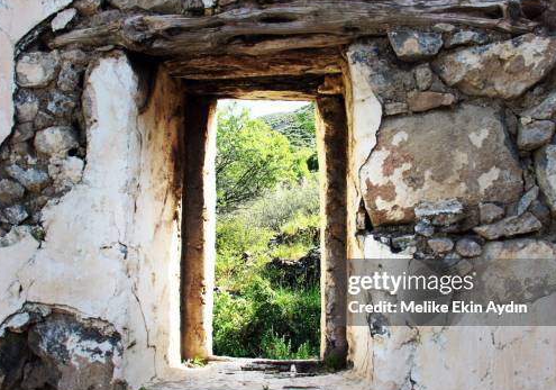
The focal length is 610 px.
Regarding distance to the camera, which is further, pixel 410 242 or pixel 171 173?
pixel 171 173

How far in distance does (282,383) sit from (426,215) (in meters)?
0.90

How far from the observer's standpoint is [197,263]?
310cm

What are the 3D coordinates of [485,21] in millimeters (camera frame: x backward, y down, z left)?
(-2116, -594, -714)

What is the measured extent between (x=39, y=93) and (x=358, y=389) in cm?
163

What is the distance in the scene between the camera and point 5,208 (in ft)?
7.44

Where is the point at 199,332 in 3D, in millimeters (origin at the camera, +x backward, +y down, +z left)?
(-3076, 697, 400)

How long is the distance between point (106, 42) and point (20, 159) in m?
0.54

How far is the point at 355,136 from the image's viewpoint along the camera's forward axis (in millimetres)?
2250

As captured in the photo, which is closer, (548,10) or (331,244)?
(548,10)

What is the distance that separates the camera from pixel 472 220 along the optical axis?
209cm

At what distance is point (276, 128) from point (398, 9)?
56.6 ft

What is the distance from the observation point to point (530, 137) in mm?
2086

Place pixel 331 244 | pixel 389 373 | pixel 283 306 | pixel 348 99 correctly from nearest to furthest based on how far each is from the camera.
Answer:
pixel 389 373 < pixel 348 99 < pixel 331 244 < pixel 283 306

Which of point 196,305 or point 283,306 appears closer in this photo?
point 196,305

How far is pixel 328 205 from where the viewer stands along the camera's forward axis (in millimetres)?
2953

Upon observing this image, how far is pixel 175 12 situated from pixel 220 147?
809 centimetres

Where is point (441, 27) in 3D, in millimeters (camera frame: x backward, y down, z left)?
(-2142, -582, -571)

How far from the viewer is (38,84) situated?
2300 millimetres

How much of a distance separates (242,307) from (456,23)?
17.6 feet

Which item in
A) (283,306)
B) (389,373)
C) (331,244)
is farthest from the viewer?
(283,306)

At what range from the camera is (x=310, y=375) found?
258 cm

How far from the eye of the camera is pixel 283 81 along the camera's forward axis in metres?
2.83
